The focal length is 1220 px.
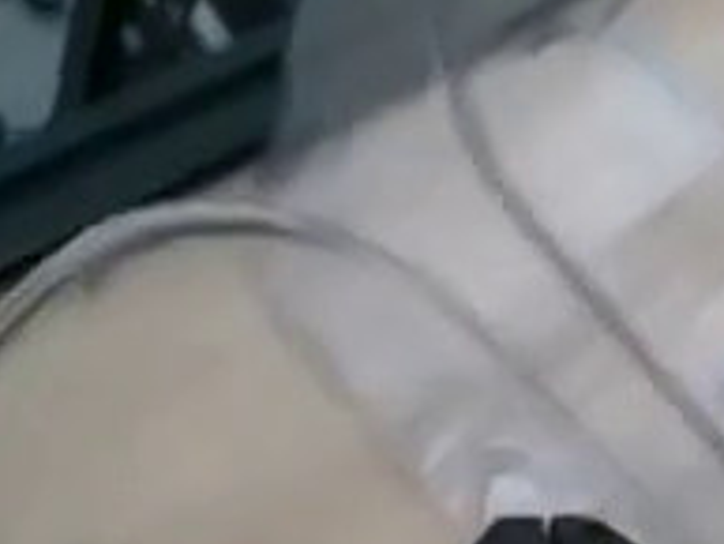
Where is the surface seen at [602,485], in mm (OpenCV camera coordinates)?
(50, 45, 250)

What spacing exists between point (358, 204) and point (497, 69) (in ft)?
0.20

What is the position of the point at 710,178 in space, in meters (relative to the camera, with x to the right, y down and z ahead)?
(0.089, -0.024, 0.308)

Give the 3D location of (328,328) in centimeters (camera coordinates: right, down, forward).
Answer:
(-0.7, 1.2, 24.7)

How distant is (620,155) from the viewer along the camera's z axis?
11.86 inches

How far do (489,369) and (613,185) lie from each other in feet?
0.22

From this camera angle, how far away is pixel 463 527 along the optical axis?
234 millimetres

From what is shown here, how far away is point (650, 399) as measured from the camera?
10.47 inches

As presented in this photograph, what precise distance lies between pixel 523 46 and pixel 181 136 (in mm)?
105

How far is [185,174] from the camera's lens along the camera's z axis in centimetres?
24.4

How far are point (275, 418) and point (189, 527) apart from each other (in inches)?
1.11

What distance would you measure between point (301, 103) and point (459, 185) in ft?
0.15

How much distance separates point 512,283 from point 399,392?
4.1 cm

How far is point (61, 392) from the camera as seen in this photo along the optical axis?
220 millimetres

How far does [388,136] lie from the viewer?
27.8 cm

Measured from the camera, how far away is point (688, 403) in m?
0.27

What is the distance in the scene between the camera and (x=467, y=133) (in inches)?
11.28

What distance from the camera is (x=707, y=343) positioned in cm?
28.0
